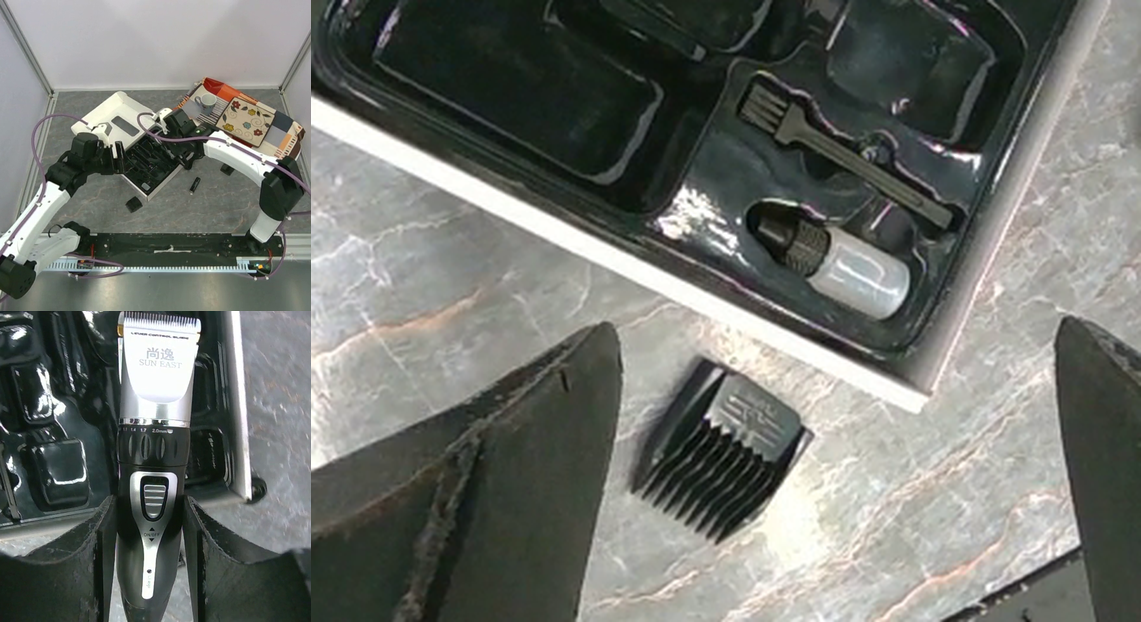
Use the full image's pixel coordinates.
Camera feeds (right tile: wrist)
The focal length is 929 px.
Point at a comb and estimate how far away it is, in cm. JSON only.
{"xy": [721, 448], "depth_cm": 31.6}
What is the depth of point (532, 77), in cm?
28.3
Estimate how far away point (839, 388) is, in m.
0.349
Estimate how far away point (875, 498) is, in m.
0.359
